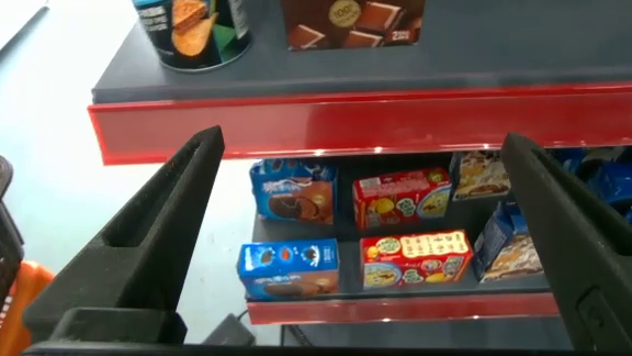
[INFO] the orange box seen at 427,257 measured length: 153 millimetres
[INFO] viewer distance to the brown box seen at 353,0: 220 millimetres
